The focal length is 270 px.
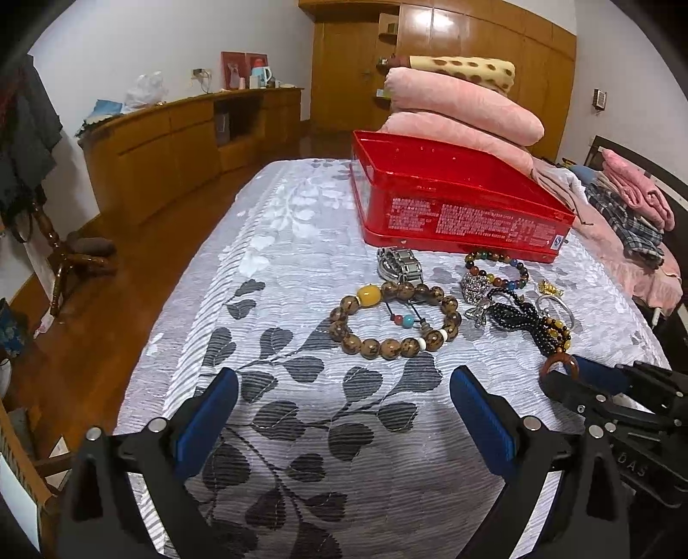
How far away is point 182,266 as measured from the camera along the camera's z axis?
955 mm

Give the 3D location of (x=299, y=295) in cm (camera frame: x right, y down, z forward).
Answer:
(-3.0, 0.2, 17.8)

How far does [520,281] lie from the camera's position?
207mm

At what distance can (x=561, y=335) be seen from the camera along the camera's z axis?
0.146 metres

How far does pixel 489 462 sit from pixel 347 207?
0.271 metres

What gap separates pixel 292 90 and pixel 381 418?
2.826 m

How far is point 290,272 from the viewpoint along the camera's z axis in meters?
0.196

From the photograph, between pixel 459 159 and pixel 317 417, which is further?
pixel 459 159

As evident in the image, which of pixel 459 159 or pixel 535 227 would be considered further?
pixel 459 159

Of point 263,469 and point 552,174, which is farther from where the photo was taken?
point 552,174

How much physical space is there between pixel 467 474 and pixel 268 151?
2.510 meters

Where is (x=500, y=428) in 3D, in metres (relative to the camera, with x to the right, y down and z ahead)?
(0.049, 0.043, 0.065)

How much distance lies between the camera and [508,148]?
768 mm

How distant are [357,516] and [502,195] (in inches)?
9.81

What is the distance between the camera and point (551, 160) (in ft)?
7.430

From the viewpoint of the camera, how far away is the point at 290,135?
2322 millimetres

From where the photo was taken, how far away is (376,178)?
19.2cm

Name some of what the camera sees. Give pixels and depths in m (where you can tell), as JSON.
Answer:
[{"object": "wooden sideboard", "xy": [181, 142], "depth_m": 1.146}, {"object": "wooden floor", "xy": [86, 327]}, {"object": "box", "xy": [456, 207], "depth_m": 0.201}, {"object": "brown bracelet", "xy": [396, 320]}]
